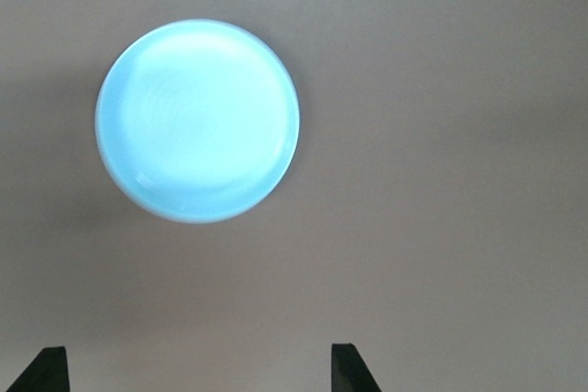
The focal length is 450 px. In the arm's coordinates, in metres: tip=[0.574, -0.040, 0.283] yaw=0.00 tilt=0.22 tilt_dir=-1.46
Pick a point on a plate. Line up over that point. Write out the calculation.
Plate: at (199, 121)
Going straight down, the gripper lands at: (207, 155)
Gap right in the image ~ -0.006 m
Gap up in the image ~ 0.033 m
Image right, in the arm's axes = (cos(yaw), sin(yaw)) = (cos(0.00), sin(0.00)) = (1.000, 0.000)
Image up, in the arm's axes = (-sin(yaw), cos(yaw)) = (0.000, 1.000)
Move = gap right * image right + gap up * image up = -0.006 * (1.000, 0.000) + 0.033 * (0.000, 1.000) = (-0.006, 0.033) m
Goal = tip + move = (0.574, -0.040) + (-0.006, 0.033) = (0.568, -0.007) m
Distance to move = sqrt((-0.006)**2 + 0.033**2) = 0.034 m
Lined up before the move (within 0.02 m)? 0.034 >= 0.02, so no
